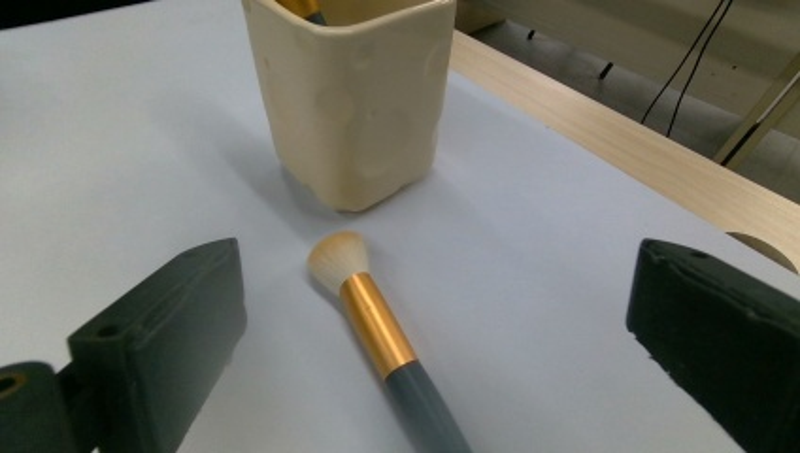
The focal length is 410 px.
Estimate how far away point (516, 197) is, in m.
0.253
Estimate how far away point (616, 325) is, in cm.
19.7
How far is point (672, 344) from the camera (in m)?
0.078
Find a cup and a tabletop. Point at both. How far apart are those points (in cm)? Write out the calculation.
Cup: pixel (350, 93), depth: about 17.4 cm
Tabletop: pixel (121, 121), depth: about 28.8 cm
Offset in the image plane: about 17.6 cm
Depth offset = 28.8 - 17.4 = 11.4 cm
Distance = sqrt(offset in the image plane^2 + depth offset^2) = sqrt(17.6^2 + 11.4^2) = 21.0 cm
